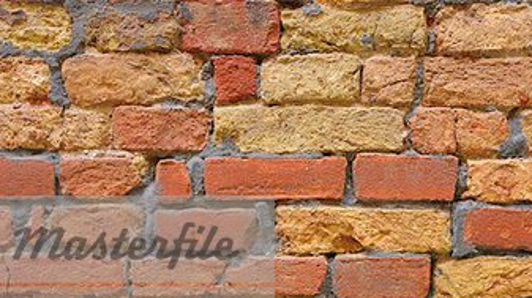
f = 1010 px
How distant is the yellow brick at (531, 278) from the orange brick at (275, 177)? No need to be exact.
Roughly 0.4 m
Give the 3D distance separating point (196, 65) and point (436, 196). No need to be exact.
Roughly 0.4 m
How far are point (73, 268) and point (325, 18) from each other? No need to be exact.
Roughly 0.5 m
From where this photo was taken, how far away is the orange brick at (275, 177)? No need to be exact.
Roughly 1.3 m
